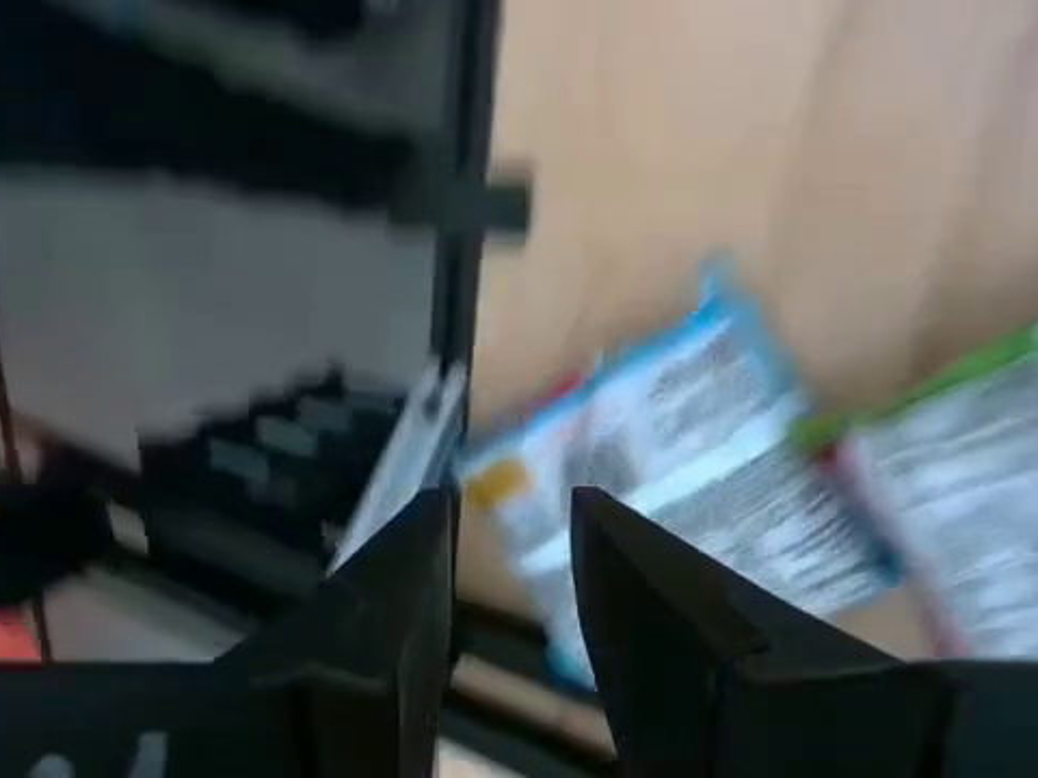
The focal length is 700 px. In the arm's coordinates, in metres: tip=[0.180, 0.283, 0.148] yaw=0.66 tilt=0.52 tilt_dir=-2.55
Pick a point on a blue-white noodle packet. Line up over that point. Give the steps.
Blue-white noodle packet: pixel (664, 433)
Where the gripper would land: (691, 341)
Offset right in the picture ≈ -0.004 m
Offset up in the picture ≈ -0.028 m
Picture right, in the arm's axes = (cos(yaw), sin(yaw)) = (cos(0.66), sin(0.66)) = (0.790, 0.613)
Picture up, in the arm's axes = (-sin(yaw), cos(yaw)) = (-0.613, 0.790)
Move = offset right × picture right + offset up × picture up = -0.004 × (0.790, 0.613) + (-0.028) × (-0.613, 0.790) = (0.014, -0.025) m
Goal = tip + move = (0.180, 0.283) + (0.014, -0.025) = (0.194, 0.258) m
Distance to move = √(0.014² + (-0.025)²) = 0.029 m
Lined up to begin with (within 0.02 m)? 0.029 ≥ 0.02, so no
